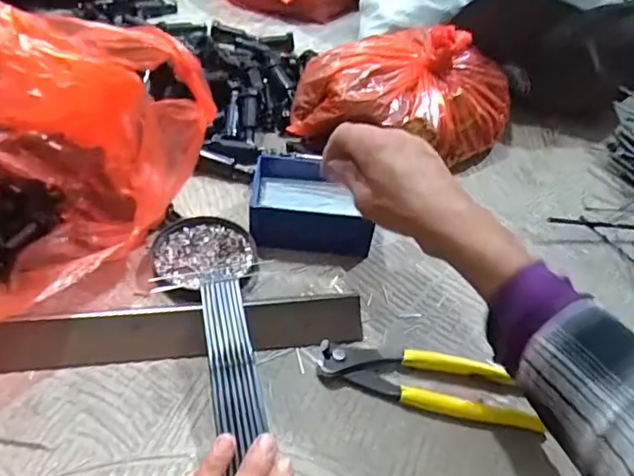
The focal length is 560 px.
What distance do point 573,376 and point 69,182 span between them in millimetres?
426

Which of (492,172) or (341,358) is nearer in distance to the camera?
(341,358)

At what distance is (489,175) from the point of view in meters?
0.63

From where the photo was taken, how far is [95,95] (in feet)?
1.41

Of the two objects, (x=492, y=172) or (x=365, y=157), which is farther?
(x=492, y=172)

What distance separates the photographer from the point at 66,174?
509 mm

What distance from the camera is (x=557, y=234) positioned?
568 mm

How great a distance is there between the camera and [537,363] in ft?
1.04

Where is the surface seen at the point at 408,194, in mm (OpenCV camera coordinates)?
(59, -28, 363)

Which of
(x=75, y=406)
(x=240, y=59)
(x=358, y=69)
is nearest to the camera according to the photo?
(x=75, y=406)

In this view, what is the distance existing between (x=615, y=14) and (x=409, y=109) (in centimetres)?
30.5

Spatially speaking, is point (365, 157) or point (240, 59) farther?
point (240, 59)

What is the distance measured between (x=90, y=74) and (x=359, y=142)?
0.20 meters

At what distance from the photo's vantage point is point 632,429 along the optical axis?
279 mm

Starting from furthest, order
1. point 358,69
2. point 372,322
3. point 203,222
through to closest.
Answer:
1. point 358,69
2. point 203,222
3. point 372,322

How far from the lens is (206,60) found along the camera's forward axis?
65.4cm

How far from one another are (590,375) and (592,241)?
0.975 feet

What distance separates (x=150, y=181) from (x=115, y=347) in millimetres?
151

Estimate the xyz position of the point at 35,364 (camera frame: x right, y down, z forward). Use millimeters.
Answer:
(-195, 88, 389)

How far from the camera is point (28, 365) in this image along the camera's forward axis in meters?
0.39

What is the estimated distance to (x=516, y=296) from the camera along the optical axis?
325mm

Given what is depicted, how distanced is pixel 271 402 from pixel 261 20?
0.68m

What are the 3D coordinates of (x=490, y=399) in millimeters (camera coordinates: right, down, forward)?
(125, 116, 404)
